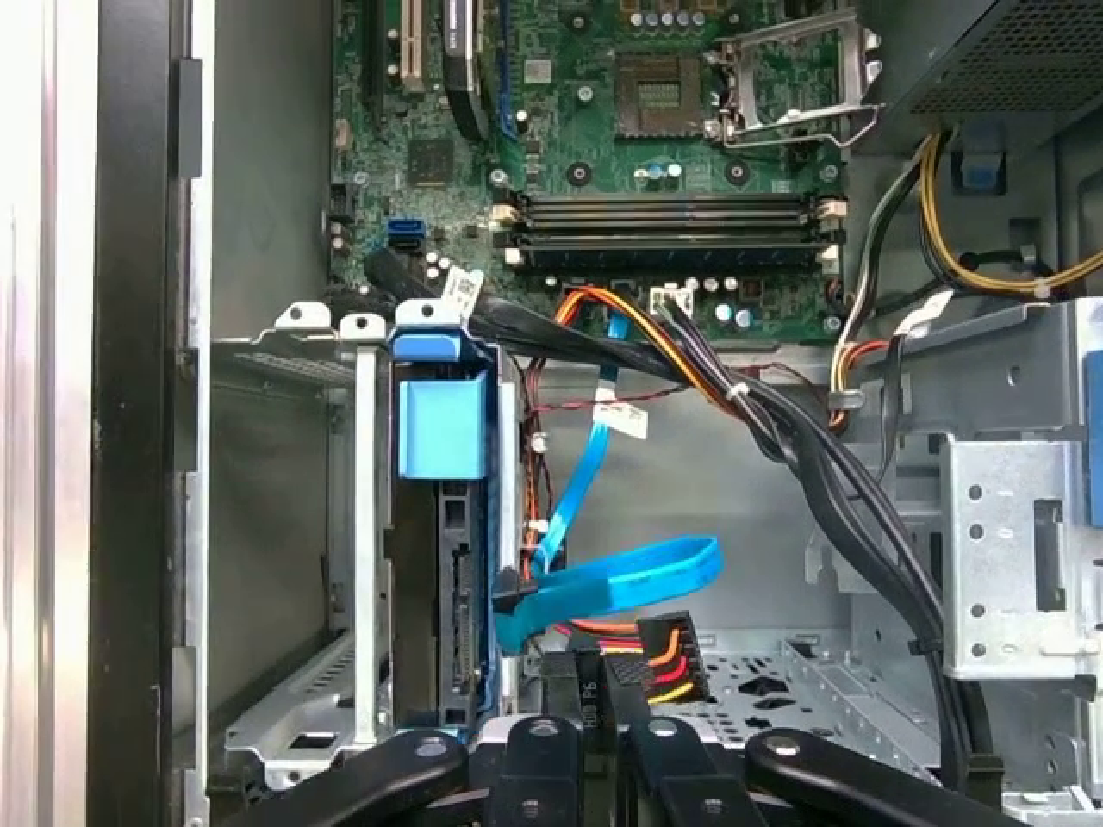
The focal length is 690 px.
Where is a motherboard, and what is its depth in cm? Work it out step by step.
Pixel: (545, 145)
Opposite edges: (333, 158), (843, 173)
Size in the image = sqrt((843 - 333)**2 + (173 - 158)**2) = 510 px
Actual size ~ 24.3 cm
Distance from the camera = focal length * actual size / size in the image = 690 * 24.3 / 510 = 32.9 cm
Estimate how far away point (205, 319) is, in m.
0.175
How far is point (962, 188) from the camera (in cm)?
33.0
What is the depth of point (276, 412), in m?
0.276
